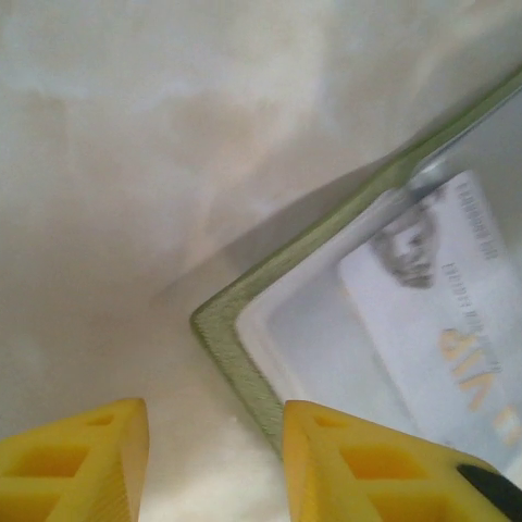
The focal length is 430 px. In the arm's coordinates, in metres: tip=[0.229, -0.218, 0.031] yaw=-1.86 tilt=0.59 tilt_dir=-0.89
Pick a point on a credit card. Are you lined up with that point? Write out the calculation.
Credit card: at (436, 326)
Going straight down, the gripper lands at: (189, 397)
Error right in the image ≈ 0.071 m
Error up in the image ≈ 0.018 m
Image right, in the arm's axes = (cos(yaw), sin(yaw)) = (cos(-1.86), sin(-1.86)) = (-0.285, -0.958)
Image up, in the arm's axes = (-sin(yaw), cos(yaw)) = (0.958, -0.285)
Move = error right × image right + error up × image up = 0.071 × (-0.285, -0.958) + 0.018 × (0.958, -0.285) = (-0.003, -0.073) m
Goal = tip + move = (0.229, -0.218) + (-0.003, -0.073) = (0.226, -0.291) m
Length of the move = √((-0.003)² + (-0.073)²) = 0.073 m
Lined up (within 0.02 m)? 0.073 ≥ 0.02, so no
